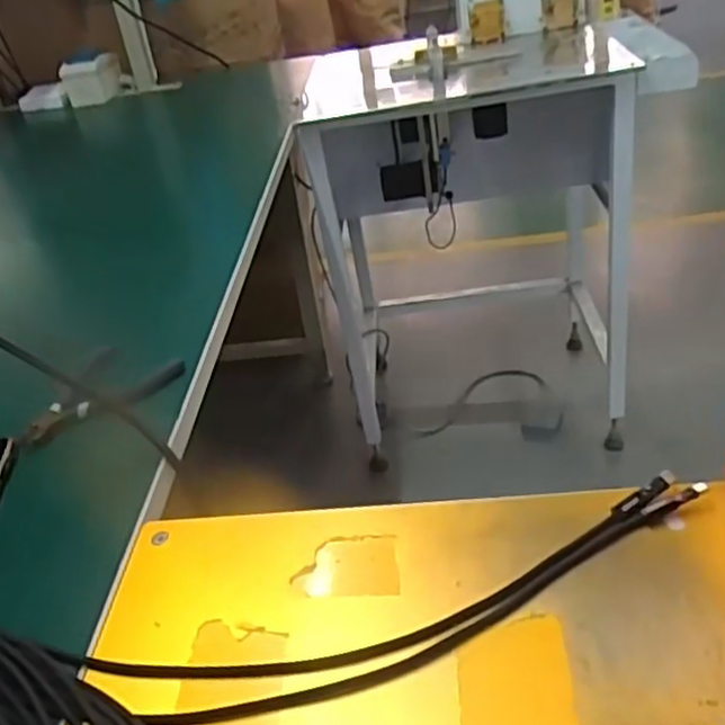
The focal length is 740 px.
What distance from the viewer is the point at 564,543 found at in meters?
0.395

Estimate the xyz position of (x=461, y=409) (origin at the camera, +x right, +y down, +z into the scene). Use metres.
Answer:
(0.218, 0.104, 1.644)

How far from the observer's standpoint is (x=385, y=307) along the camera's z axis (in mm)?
1796

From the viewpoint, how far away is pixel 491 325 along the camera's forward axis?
1765mm

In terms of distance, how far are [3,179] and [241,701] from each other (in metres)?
1.517

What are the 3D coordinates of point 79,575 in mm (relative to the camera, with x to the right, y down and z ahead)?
(-203, 153, 531)

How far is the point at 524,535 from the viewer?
1.320 ft

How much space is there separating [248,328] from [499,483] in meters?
0.670

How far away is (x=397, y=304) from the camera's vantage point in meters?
1.785

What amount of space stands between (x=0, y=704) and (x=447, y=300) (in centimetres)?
151.4

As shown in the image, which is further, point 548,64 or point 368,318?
point 368,318

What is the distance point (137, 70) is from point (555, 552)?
1331 mm

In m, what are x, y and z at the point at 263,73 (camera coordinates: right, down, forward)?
(-0.213, -0.623, 1.601)

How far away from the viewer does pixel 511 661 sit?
1.118 ft

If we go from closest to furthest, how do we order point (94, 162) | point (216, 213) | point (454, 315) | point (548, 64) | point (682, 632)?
point (682, 632) → point (548, 64) → point (94, 162) → point (216, 213) → point (454, 315)

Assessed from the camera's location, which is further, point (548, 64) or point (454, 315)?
point (454, 315)

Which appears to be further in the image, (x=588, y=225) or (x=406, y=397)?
(x=406, y=397)

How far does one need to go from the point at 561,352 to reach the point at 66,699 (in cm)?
154.0

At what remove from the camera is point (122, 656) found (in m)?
0.368

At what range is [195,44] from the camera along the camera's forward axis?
1495mm

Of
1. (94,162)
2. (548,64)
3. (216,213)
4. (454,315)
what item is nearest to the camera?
(548,64)

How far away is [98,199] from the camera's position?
1.497m

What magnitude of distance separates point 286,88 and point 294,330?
0.560 metres
